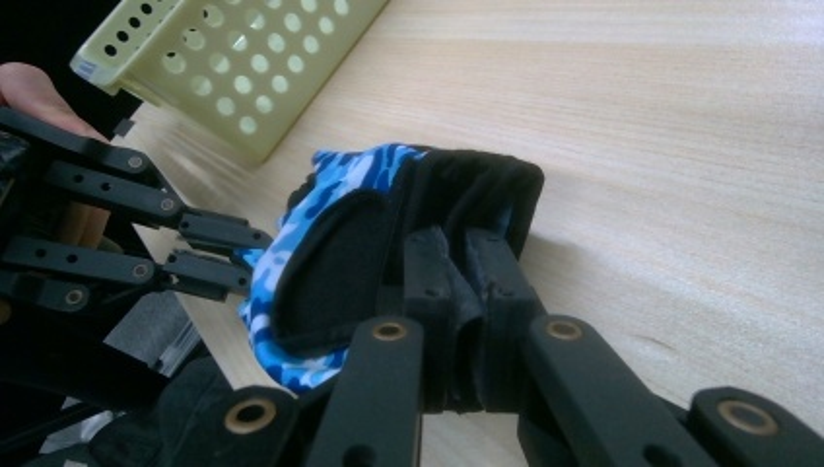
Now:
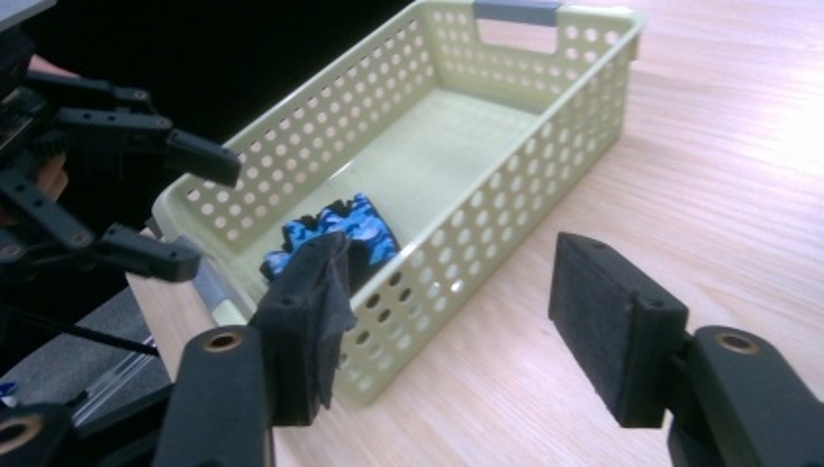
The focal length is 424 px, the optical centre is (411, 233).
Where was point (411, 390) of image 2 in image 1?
[301, 134]
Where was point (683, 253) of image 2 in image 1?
out of view
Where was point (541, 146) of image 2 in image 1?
out of view
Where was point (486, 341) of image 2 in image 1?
[363, 71]
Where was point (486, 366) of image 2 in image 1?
[362, 88]
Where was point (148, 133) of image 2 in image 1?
moved
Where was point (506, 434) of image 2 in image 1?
[374, 125]
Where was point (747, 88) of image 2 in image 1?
out of view
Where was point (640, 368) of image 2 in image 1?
on the gripper
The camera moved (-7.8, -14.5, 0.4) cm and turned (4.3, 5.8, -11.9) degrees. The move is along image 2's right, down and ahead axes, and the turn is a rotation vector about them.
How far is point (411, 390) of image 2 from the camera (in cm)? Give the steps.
In image 1: (301, 134)
Lens distortion: small
Corrected for the turn = (301, 134) rotated by (-4.3, -5.8, 11.9) degrees = (276, 139)
Shift in y = 139 - 390 = -251 px
Pixels from centre = 139 - 233 = -94 px
Depth = (focal length * move down - pixels from centre * move ahead) / shift = (424 * (-14.5) - (-94) * 0.4) / (-251) = (-6148 - (-37.6)) / (-251) = -6110.4 / (-251) = 24.3 cm
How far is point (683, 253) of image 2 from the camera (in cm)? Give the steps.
In image 1: out of view, so can't triangulate
Estimated depth ~ 24.0 cm
